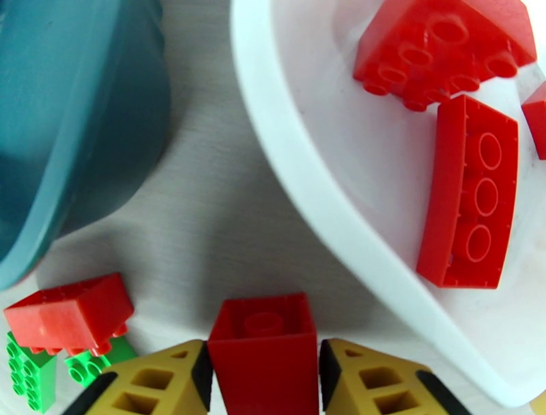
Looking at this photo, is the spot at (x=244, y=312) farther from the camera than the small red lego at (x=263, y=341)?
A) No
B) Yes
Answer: B
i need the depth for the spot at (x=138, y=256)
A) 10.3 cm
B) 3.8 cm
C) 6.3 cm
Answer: A
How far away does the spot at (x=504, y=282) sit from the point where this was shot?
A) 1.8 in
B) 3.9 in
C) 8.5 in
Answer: B
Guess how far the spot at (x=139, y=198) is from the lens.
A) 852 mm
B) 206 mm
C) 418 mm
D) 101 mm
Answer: D
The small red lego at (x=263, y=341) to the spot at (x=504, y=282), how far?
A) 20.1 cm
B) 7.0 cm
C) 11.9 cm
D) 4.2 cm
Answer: C
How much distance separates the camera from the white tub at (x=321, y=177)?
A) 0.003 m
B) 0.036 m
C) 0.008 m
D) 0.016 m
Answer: B
